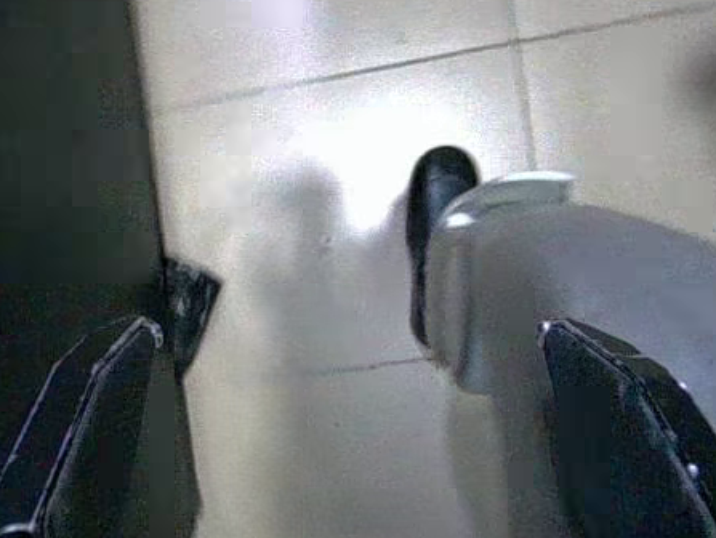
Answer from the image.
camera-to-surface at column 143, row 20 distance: 0.599 m
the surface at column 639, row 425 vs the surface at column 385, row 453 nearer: the surface at column 639, row 425
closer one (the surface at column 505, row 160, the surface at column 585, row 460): the surface at column 585, row 460
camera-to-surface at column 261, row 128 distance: 0.620 m
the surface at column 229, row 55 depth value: 0.615 m
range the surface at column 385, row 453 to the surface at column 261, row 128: 0.337 m
